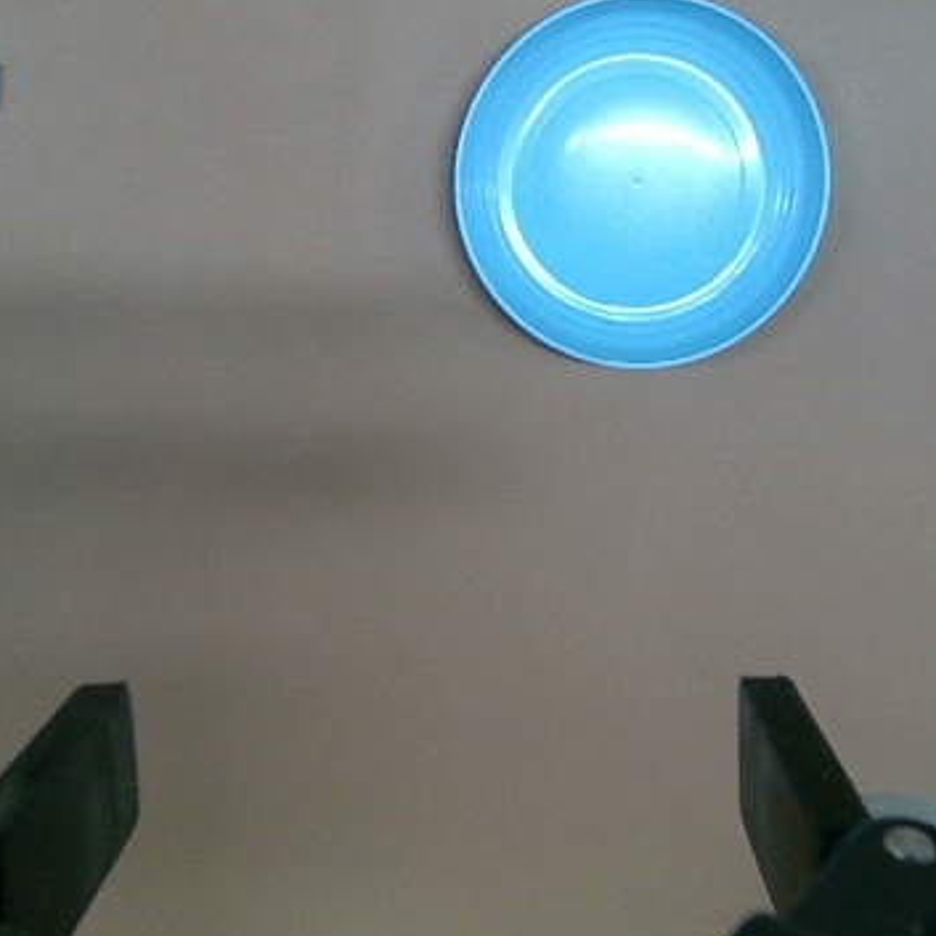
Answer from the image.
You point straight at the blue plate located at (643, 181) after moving 89 mm right and 88 mm up.
